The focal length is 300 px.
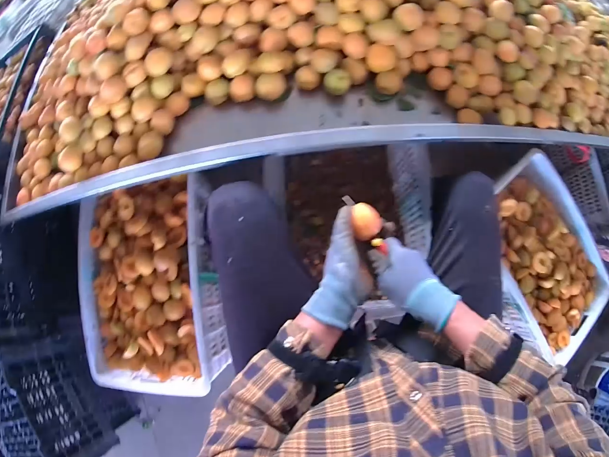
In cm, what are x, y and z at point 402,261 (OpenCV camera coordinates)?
(13.1, 4.5, 37.8)

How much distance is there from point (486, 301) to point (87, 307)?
0.871 meters

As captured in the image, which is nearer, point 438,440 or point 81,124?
point 438,440

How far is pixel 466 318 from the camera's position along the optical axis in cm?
32.1

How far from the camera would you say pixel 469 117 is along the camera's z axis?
0.451 metres

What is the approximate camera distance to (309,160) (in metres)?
0.885

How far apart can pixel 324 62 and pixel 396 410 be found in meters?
0.524

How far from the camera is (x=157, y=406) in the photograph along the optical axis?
2.563 ft

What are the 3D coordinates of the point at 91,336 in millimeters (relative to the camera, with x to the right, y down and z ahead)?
(-551, 264, 568)

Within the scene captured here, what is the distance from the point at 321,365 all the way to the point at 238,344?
131 millimetres

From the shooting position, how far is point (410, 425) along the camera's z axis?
21.9 centimetres

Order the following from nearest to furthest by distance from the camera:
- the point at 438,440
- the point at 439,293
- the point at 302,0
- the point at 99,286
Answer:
the point at 438,440 < the point at 439,293 < the point at 302,0 < the point at 99,286

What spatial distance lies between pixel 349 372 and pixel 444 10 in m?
0.616

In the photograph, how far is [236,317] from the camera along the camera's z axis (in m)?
0.391

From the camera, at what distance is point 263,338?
37.7cm

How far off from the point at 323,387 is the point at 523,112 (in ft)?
1.922

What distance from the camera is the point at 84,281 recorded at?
1.952 feet

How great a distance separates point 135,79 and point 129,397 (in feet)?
3.046

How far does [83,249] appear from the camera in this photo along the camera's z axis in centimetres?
60.9

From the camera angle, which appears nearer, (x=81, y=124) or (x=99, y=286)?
(x=81, y=124)

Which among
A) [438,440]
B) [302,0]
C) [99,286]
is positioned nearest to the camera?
[438,440]

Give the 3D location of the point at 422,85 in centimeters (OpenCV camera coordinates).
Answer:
(22.6, -28.3, 49.6)
